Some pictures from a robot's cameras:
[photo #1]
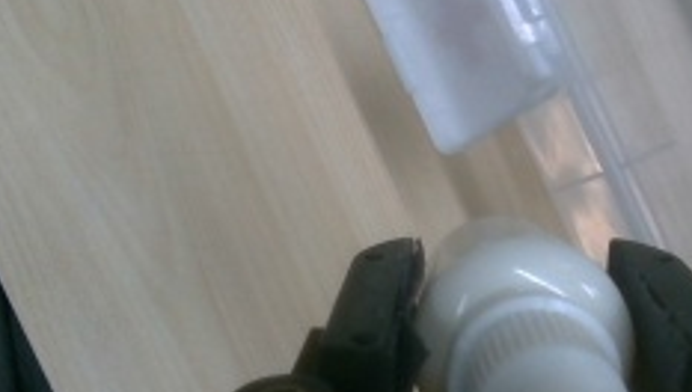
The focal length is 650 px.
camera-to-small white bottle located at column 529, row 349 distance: 72 mm
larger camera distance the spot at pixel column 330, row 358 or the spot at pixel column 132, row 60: The spot at pixel column 132, row 60
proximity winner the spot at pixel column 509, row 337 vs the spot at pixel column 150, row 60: The spot at pixel column 509, row 337
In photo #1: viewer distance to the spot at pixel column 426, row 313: 88 mm
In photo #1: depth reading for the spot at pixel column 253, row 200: 273 mm
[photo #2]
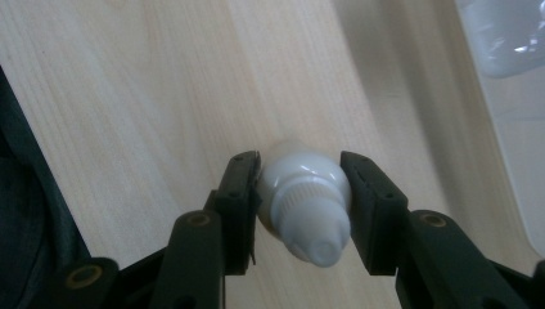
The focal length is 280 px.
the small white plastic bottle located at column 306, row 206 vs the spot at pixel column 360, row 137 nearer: The small white plastic bottle located at column 306, row 206
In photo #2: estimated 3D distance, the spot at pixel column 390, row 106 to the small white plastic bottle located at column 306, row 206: 93 mm
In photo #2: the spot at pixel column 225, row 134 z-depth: 138 mm
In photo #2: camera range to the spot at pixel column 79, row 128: 134 mm
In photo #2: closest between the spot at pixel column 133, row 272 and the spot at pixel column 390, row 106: The spot at pixel column 133, row 272
